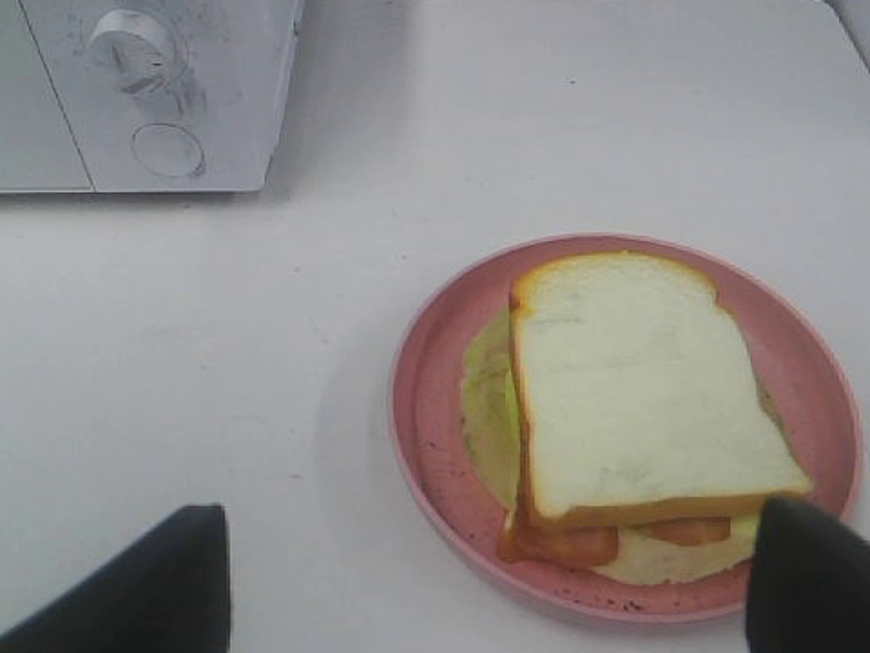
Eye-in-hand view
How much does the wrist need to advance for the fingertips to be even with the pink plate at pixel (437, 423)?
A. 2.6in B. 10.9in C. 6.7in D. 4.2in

B

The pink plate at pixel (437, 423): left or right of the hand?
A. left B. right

A

